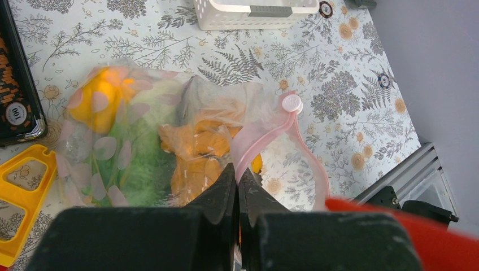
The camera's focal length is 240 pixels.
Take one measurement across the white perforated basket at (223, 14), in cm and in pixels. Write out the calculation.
True size ≈ 19.5 cm
Edge pixels: (197, 15), (308, 15)
Apparent size = 308 − 197 = 111 px
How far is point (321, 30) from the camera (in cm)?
53.6
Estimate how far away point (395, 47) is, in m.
0.626
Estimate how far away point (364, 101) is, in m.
0.563
